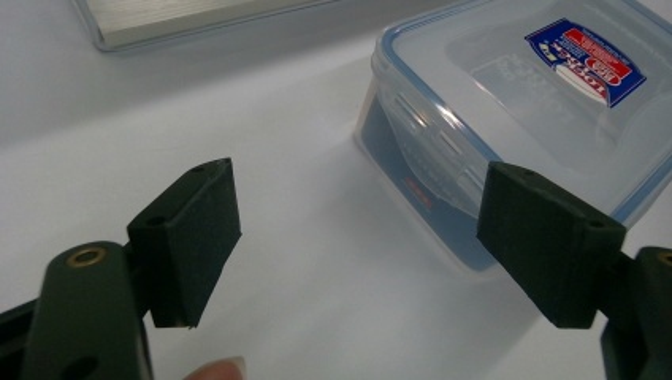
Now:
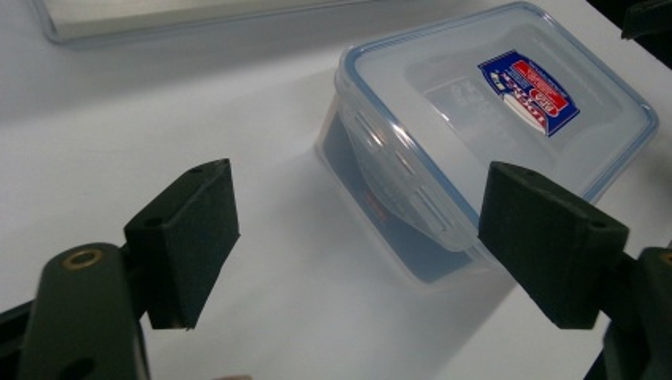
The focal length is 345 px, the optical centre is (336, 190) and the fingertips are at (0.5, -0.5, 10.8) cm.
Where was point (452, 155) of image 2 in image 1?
[502, 132]
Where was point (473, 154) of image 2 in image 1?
[525, 130]
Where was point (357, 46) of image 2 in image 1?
[393, 27]
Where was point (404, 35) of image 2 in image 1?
[443, 12]
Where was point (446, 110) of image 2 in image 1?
[493, 86]
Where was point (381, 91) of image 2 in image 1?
[421, 70]
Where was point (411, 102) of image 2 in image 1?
[454, 79]
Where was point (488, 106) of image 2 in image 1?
[539, 79]
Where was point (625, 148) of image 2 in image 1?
out of view
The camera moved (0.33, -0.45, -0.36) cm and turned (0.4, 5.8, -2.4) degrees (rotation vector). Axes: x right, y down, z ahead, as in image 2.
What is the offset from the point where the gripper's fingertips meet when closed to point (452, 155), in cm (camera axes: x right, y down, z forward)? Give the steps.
Same point in image 1: (502, 132)
Lens distortion: small
With the camera's turn undone = (502, 132) rotated by (-0.4, -5.8, 2.4) degrees = (463, 143)
Parallax in y = 143 − 155 = -12 px
Pixels from centre = 143 − 190 = -47 px
Depth = (focal length × move down − pixels from centre × move ahead) / parallax = (345 × (-0.45) − (-47) × (-0.36)) / (-12) = (-155.25 − 16.92) / (-12) = -172.17 / (-12) = 14.3 cm
Right of the camera = (x − centre x) × depth / focal length = (452 − 336) × 14.3 / 345 = 4.8 cm
Down from the camera = (y − centre y) × depth / focal length = (155 − 190) × 14.3 / 345 = -1.5 cm
From the fingertips = (right, down, depth) − fingertips = (4.8, -1.5, 14.3) − (0.5, -0.5, 10.8) = (4.3, -1.0, 3.5) cm
Is that point where the fingertips would close? no
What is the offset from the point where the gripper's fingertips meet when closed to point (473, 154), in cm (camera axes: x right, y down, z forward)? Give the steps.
Same point in image 1: (525, 130)
Lens distortion: small
With the camera's turn undone = (525, 130) rotated by (-0.4, -5.8, 2.4) degrees = (484, 142)
Parallax in y = 142 − 154 = -12 px
Pixels from centre = 142 − 190 = -48 px
Depth = (focal length × move down − pixels from centre × move ahead) / parallax = (345 × (-0.45) − (-48) × (-0.36)) / (-12) = (-155.25 − 17.28) / (-12) = -172.53 / (-12) = 14.4 cm
Right of the camera = (x − centre x) × depth / focal length = (473 − 336) × 14.4 / 345 = 5.7 cm
Down from the camera = (y − centre y) × depth / focal length = (154 − 190) × 14.4 / 345 = -1.5 cm
From the fingertips = (right, down, depth) − fingertips = (5.7, -1.5, 14.4) − (0.5, -0.5, 10.8) = (5.2, -1.0, 3.6) cm
Is that point where the fingertips would close? no
